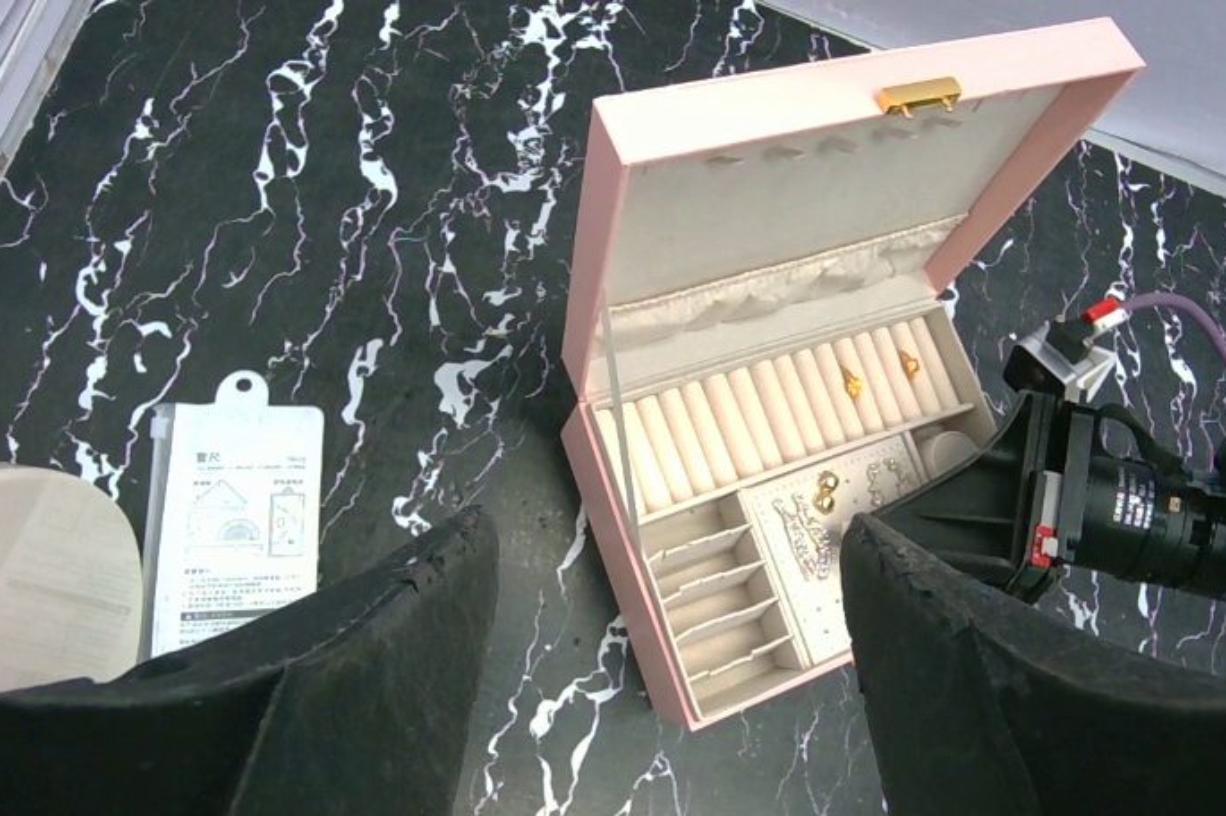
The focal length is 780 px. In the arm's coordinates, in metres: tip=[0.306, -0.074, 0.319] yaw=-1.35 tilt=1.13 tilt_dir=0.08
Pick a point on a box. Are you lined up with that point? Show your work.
Box: pixel (800, 188)
Where the gripper would land if lowered straight down: (524, 587)
Error right in the image ≈ 0.092 m
Error up in the image ≈ 0.160 m
Image right, in the arm's axes = (cos(yaw), sin(yaw)) = (cos(-1.35), sin(-1.35)) = (0.219, -0.976)
Image up, in the arm's axes = (-sin(yaw), cos(yaw)) = (0.976, 0.219)
Move = error right * image right + error up * image up = 0.092 * (0.219, -0.976) + 0.160 * (0.976, 0.219) = (0.176, -0.055) m
Goal = tip + move = (0.306, -0.074) + (0.176, -0.055) = (0.482, -0.129) m
Distance to move = sqrt(0.176^2 + (-0.055)^2) = 0.184 m
Lined up (within 0.02 m)? 0.184 >= 0.02, so no
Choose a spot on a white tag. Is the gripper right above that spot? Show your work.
White tag: pixel (231, 532)
Where the gripper would land if lowered straight down: (524, 587)
Error right in the image ≈ -0.152 m
Error up in the image ≈ 0.026 m
Image right, in the arm's axes = (cos(yaw), sin(yaw)) = (cos(-1.35), sin(-1.35)) = (0.219, -0.976)
Image up, in the arm's axes = (-sin(yaw), cos(yaw)) = (0.976, 0.219)
Move = error right * image right + error up * image up = -0.152 * (0.219, -0.976) + 0.026 * (0.976, 0.219) = (-0.008, 0.154) m
Goal = tip + move = (0.306, -0.074) + (-0.008, 0.154) = (0.298, 0.080) m
Distance to move = sqrt((-0.008)^2 + 0.154^2) = 0.154 m
Lined up (within 0.02 m)? 0.154 >= 0.02, so no
